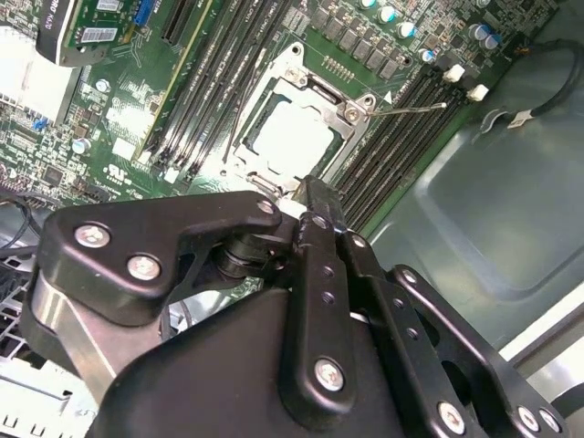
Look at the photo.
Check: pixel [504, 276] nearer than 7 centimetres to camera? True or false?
False

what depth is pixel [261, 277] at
11.4 centimetres

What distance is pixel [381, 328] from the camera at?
8.6 centimetres

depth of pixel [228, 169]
25.3 centimetres

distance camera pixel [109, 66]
22.5 centimetres

